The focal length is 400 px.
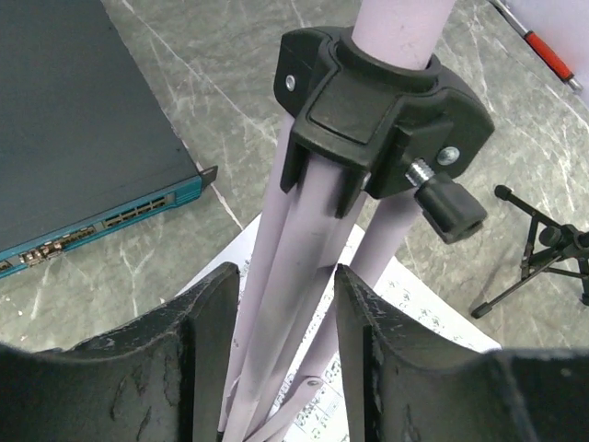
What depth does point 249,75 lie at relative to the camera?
1.590 ft

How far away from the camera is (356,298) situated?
0.347ft

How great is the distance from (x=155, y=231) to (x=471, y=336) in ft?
1.123

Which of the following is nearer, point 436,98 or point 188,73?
point 436,98

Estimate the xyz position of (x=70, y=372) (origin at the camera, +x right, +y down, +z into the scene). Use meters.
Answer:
(-0.023, 0.015, 0.040)

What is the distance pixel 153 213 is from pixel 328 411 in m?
0.245

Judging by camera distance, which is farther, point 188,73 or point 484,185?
point 484,185

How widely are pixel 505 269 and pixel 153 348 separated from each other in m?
0.490

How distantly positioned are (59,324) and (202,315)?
30.0cm

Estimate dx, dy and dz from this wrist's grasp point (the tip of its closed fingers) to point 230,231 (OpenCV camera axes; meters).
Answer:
(-0.061, -0.008, 0.252)

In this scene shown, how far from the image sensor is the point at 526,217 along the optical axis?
20.11 inches

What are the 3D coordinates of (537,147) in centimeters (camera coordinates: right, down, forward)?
(35.5, -10.7, 56.9)

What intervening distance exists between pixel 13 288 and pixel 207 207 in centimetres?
17.8

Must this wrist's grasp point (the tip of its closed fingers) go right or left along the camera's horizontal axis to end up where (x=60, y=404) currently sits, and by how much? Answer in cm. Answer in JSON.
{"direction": "left", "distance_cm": 2.0}

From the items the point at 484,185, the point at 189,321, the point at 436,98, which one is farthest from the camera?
the point at 484,185

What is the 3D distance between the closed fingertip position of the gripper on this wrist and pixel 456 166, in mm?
70

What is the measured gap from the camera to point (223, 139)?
1.444 ft

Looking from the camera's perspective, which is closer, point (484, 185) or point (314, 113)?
point (314, 113)

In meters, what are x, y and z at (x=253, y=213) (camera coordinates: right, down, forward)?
(-0.042, -0.008, 0.416)

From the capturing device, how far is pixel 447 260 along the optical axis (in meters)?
0.454

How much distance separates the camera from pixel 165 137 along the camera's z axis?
1.227ft

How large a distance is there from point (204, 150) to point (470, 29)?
1.621ft

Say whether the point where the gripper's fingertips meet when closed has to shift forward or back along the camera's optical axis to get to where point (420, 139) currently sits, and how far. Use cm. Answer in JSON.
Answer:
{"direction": "back", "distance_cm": 3.6}

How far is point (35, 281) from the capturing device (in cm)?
34.0

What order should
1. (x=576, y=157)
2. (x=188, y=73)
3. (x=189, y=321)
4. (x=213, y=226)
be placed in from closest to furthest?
(x=189, y=321), (x=213, y=226), (x=188, y=73), (x=576, y=157)

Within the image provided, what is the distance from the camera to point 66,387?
3.9 centimetres

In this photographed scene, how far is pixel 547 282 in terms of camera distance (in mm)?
478
